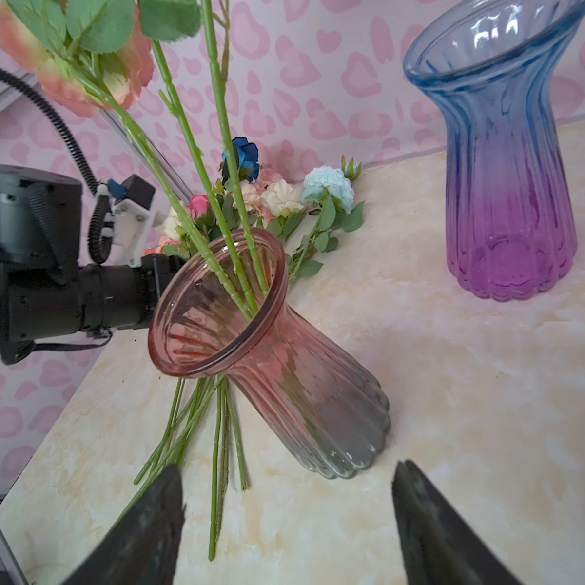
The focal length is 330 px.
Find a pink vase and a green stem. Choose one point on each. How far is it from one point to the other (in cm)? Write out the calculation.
Pink vase: pixel (313, 393), depth ~ 23.3 cm
Green stem: pixel (228, 238), depth ~ 21.3 cm
Offset in the image plane ~ 11.5 cm
Depth offset = 23.3 - 21.3 = 2.0 cm
Distance = sqrt(offset in the image plane**2 + depth offset**2) = sqrt(11.5**2 + 2.0**2) = 11.7 cm
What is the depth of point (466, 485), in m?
0.256
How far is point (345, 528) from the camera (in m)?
0.281
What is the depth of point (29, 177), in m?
0.234
